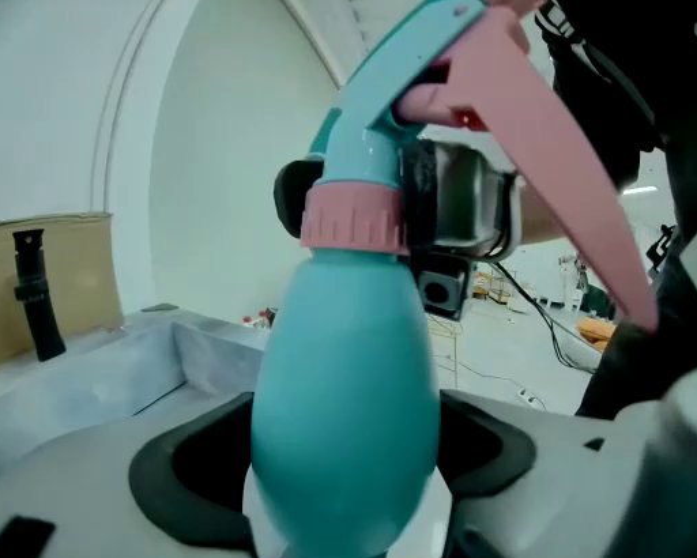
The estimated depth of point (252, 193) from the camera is 940 millimeters.
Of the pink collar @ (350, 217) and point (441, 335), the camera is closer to the pink collar @ (350, 217).
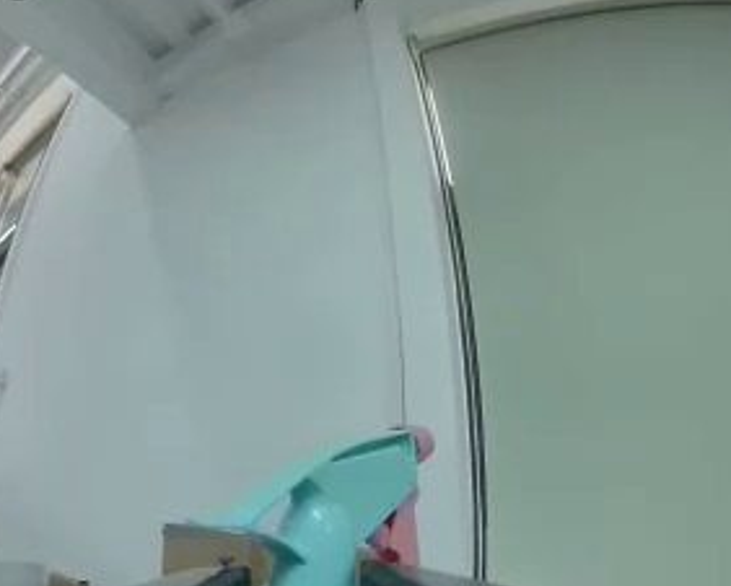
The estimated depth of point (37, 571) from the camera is 794 millimeters.
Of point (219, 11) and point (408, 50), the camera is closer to point (408, 50).
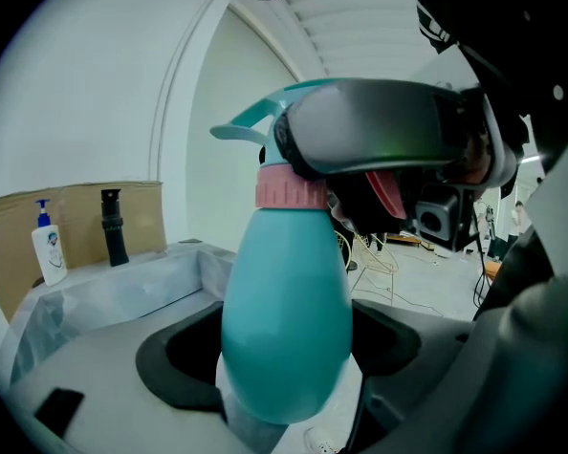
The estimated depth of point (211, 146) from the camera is 725 millimeters.
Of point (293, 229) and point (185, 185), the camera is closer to point (293, 229).
